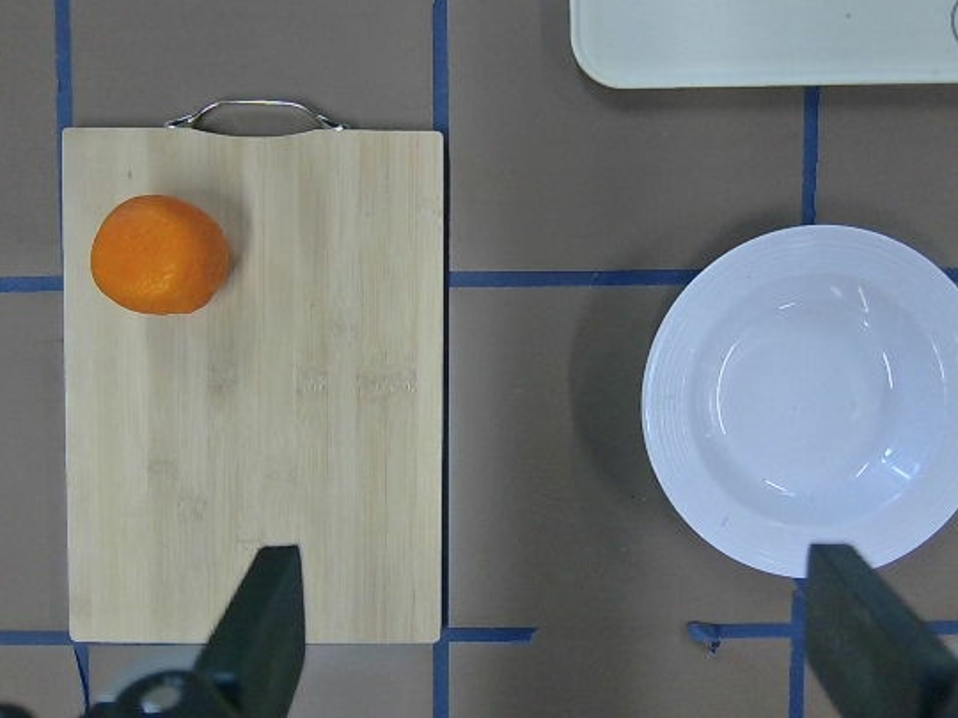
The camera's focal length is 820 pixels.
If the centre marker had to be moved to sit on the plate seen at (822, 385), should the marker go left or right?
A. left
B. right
B
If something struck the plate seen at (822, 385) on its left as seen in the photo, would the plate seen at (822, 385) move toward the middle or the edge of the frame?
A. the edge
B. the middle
A
